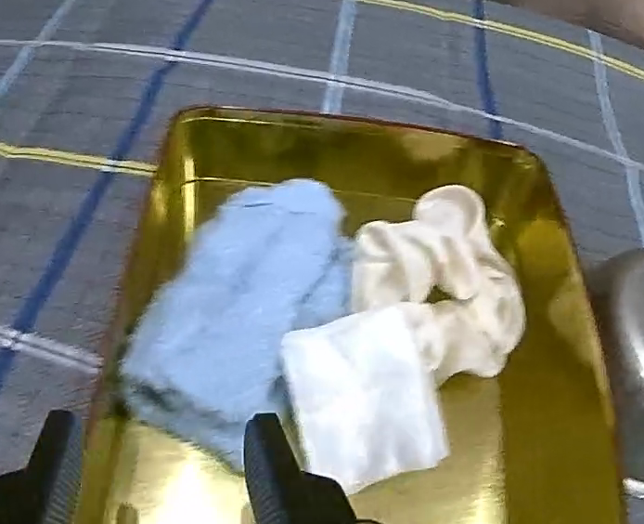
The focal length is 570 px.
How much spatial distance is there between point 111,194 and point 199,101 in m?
0.085

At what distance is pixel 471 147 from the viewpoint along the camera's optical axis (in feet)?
0.865

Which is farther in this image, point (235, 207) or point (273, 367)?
point (235, 207)

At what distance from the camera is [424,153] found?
267 millimetres

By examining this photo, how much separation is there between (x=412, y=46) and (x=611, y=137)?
0.520 feet

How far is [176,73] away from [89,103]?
5.8cm

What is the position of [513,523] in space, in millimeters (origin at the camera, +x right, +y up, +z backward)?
(82, -100, -201)

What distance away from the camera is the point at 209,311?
0.650ft

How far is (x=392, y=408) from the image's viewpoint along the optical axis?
0.196m

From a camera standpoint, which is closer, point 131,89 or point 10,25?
point 131,89

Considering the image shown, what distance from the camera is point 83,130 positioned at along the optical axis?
11.60 inches

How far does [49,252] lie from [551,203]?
0.762 feet

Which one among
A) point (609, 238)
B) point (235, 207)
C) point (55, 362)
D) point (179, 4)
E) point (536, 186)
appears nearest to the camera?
point (55, 362)

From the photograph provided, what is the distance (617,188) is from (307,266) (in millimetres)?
241

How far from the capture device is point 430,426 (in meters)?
0.191

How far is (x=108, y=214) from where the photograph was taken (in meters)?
0.260

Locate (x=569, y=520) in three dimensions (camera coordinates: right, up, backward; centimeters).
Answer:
(10.0, -9.3, -18.7)

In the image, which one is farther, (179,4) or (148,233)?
(179,4)

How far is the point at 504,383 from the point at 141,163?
208 millimetres

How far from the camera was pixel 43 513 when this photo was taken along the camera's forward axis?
0.075 meters

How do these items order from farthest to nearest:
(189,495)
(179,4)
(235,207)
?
(179,4)
(235,207)
(189,495)

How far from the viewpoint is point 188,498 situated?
0.187 meters

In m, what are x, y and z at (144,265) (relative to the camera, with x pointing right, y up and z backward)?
(-0.065, -0.001, -0.202)
